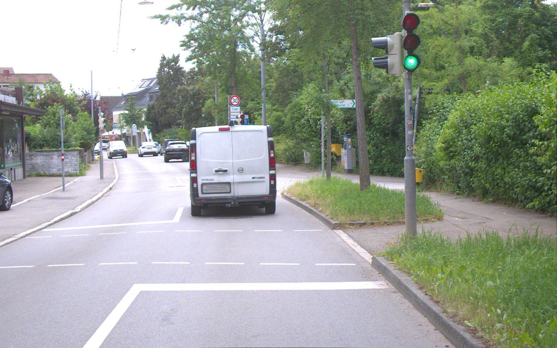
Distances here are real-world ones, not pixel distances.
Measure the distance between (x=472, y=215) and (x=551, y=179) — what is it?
1.95m

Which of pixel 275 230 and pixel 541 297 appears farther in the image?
pixel 275 230

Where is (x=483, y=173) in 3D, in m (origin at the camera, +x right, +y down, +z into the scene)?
(4.95, 0.07, 23.85)

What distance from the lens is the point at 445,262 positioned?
10.6 meters

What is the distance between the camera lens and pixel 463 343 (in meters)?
7.43

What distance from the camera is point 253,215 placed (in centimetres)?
2144

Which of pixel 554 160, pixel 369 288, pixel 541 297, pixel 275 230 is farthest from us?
pixel 275 230

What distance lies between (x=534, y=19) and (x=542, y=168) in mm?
27229

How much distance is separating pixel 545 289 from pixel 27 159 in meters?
47.3

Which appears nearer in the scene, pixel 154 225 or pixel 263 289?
pixel 263 289

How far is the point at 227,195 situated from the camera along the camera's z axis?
20.4m

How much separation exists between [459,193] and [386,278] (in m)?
15.9

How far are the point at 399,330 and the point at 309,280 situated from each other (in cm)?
293

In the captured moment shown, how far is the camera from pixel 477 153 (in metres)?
23.6

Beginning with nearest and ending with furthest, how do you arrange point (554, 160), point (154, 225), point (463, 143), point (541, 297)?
1. point (541, 297)
2. point (554, 160)
3. point (154, 225)
4. point (463, 143)

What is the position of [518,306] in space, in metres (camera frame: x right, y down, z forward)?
(1.82, 1.02, 7.47)

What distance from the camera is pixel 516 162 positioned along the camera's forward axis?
2098 cm

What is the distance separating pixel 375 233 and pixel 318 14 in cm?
671

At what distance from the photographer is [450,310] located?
27.7 ft

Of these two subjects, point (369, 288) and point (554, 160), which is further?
point (554, 160)

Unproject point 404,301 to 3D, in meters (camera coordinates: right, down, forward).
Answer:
(1.25, 1.27, 9.73)

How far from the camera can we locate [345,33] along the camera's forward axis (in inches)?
802

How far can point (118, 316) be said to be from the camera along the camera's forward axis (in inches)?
348
